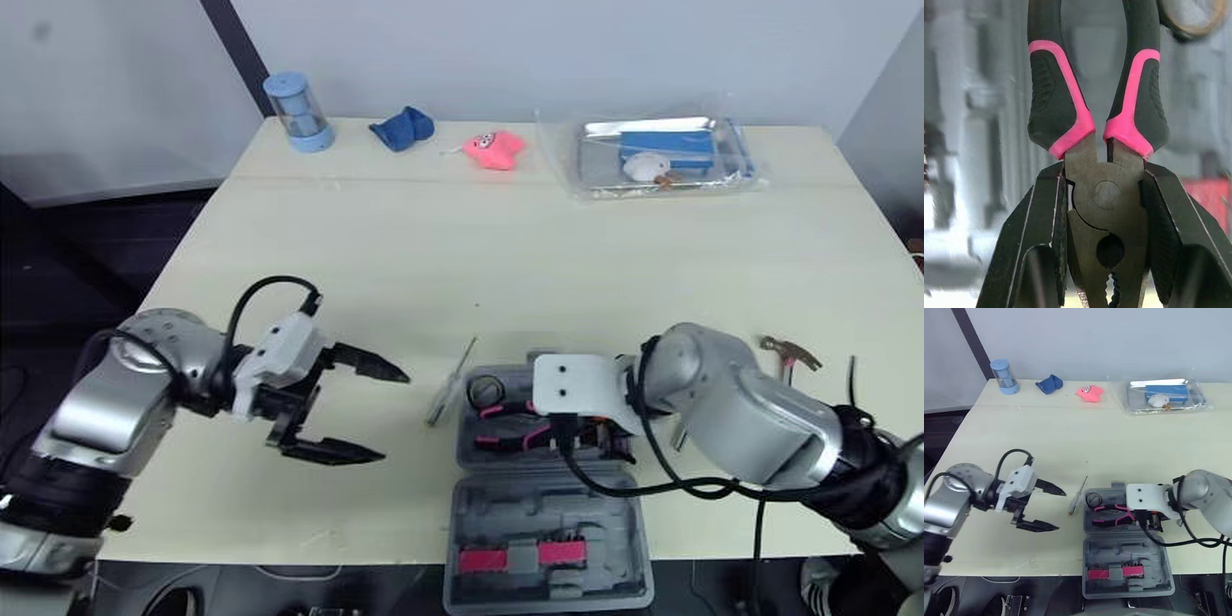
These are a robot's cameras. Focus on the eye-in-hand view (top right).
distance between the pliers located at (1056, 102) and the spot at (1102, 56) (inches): 3
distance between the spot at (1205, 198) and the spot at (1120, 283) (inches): 4
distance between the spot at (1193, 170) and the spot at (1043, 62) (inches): 4
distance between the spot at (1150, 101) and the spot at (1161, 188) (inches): 1
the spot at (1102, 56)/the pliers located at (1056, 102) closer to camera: pliers located at (1056, 102)
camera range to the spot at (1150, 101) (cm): 8
